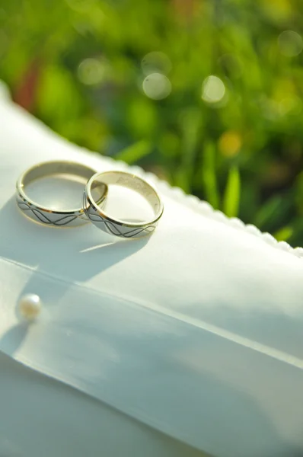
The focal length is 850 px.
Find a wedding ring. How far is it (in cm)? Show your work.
Position in the image: (52, 212)
Edges: (16, 198), (106, 187)
Apparent span = sqrt((106 - 16)**2 + (198 - 187)**2) = 91 px
Actual span ~ 2.1 cm
Distance from the camera = focal length * actual span / apparent span = 850 * 2.1 / 91 = 19.6 cm
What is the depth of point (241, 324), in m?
0.18
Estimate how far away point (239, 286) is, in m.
0.18
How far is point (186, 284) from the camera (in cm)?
18.4
